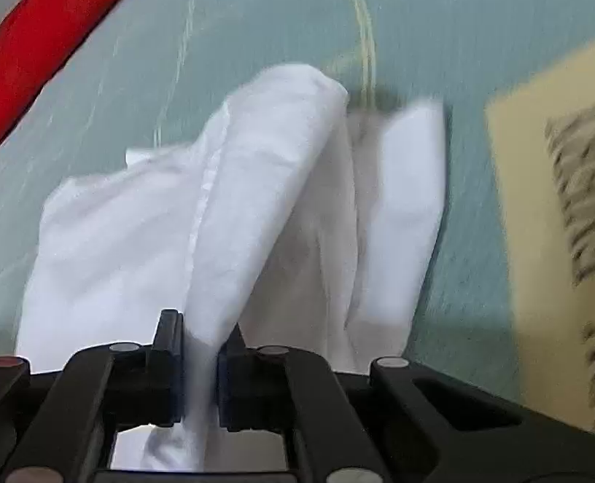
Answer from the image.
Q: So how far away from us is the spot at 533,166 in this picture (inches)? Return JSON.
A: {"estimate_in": 6.1}
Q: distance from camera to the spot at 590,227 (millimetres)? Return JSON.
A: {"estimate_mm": 135}
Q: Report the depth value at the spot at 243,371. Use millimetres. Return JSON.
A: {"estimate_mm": 99}
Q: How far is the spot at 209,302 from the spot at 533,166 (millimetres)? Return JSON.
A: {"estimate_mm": 105}
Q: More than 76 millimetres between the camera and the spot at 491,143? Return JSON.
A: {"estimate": true}
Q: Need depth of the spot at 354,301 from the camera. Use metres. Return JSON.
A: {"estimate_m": 0.156}
